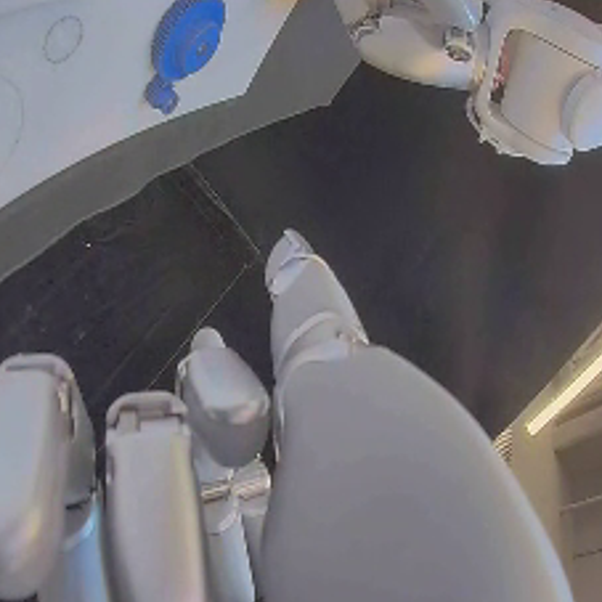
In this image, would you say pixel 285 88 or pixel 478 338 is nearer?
pixel 285 88

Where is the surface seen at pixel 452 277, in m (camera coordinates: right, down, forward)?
(0.399, -0.060, 0.912)

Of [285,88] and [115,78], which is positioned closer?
[115,78]

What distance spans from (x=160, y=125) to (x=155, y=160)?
44 mm

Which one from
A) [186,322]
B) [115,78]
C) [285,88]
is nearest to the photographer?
[115,78]

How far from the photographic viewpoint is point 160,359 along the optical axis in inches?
30.14

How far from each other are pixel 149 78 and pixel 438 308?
2.870 feet

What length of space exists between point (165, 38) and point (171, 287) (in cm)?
62.7

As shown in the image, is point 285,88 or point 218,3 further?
point 285,88

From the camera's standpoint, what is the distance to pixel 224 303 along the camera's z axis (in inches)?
35.12

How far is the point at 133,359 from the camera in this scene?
2.375 feet

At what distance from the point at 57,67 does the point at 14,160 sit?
0.053 metres

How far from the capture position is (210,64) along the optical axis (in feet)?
1.020

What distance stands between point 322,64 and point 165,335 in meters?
0.546

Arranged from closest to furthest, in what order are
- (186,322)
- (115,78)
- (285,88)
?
(115,78)
(285,88)
(186,322)

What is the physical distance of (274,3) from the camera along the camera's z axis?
0.309 m

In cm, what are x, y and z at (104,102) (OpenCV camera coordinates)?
(-13.6, -11.6, 22.4)

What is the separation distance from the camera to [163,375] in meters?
0.761

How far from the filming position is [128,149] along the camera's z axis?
11.59 inches

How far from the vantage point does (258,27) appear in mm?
322

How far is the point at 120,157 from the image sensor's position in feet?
0.955

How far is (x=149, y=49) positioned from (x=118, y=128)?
60 mm

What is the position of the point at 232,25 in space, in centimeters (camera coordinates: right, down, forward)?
(-6.0, -19.4, 28.6)
